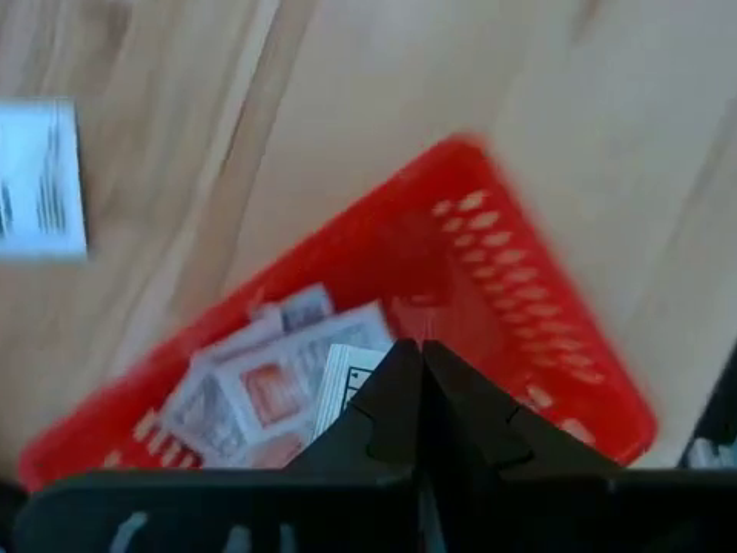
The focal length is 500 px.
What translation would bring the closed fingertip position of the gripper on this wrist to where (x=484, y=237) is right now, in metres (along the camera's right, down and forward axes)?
(0.026, -0.033, 0.055)

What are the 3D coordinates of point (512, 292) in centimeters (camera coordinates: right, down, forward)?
(5.1, 0.6, 17.5)

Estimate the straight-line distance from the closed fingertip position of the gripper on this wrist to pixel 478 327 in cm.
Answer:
9.5

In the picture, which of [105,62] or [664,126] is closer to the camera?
[105,62]

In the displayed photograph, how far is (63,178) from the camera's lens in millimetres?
176

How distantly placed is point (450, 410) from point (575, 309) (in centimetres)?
8.4

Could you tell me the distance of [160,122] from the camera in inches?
6.97

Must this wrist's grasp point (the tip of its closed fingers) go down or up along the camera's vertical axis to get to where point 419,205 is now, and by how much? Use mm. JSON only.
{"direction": "up", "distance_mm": 47}

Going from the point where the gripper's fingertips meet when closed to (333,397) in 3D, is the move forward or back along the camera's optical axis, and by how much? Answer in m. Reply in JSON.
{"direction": "forward", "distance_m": 0.070}

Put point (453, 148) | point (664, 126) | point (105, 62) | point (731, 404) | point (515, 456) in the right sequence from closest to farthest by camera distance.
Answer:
1. point (515, 456)
2. point (453, 148)
3. point (105, 62)
4. point (664, 126)
5. point (731, 404)

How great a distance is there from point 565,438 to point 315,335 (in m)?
0.121

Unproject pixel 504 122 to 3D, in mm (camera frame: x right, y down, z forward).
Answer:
(52, -59, 189)

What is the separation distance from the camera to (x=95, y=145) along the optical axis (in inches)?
6.93

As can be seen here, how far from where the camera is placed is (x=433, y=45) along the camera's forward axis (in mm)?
182

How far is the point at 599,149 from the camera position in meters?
0.194

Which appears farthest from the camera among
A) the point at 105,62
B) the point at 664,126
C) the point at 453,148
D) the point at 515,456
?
the point at 664,126

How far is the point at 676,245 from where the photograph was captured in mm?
203

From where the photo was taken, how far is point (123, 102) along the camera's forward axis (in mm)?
175

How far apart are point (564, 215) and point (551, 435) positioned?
0.489 ft

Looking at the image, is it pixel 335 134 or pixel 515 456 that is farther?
pixel 335 134

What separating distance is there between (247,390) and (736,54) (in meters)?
0.230

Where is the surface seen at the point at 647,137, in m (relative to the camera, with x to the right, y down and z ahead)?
(0.111, -0.055, 0.195)

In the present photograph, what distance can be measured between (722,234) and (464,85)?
0.415 ft

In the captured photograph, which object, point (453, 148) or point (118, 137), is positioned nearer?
point (453, 148)

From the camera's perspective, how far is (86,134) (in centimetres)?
17.5

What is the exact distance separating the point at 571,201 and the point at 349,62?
0.101 meters

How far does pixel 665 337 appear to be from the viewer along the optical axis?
20.9cm
